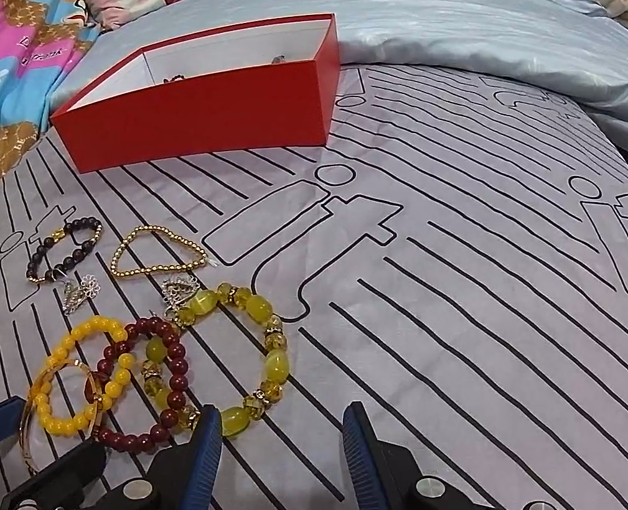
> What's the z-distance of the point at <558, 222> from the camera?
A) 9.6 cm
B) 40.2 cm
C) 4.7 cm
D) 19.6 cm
D)
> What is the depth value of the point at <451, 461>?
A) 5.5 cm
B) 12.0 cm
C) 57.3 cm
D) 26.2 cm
B)
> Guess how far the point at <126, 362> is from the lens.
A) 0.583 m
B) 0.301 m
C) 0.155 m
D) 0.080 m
C)
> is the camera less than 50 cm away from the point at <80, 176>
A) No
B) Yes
B)
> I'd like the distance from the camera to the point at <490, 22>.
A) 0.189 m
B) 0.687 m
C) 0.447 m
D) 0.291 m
C)
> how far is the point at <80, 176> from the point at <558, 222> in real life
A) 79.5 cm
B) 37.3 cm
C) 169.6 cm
B)
